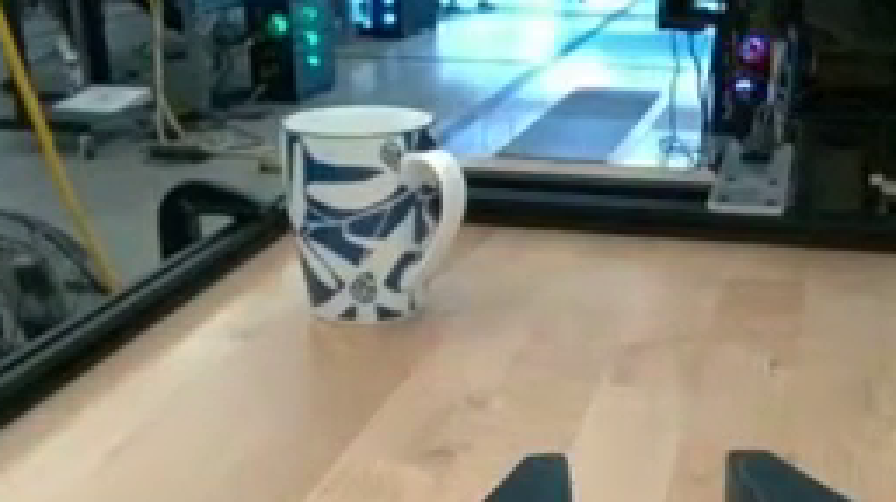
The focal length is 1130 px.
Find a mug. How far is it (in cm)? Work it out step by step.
Pixel: (374, 186)
Edge pixels: (368, 107), (387, 319)
Size in the image = √((387 − 368)² + (319 − 107)²) = 213 px
True size ≈ 11.6 cm
Distance from the camera = focal length × true size ÷ size in the image = 1130 × 11.6 ÷ 213 = 61.5 cm
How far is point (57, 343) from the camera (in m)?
0.562
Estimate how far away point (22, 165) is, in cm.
392.2
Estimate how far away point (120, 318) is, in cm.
60.4
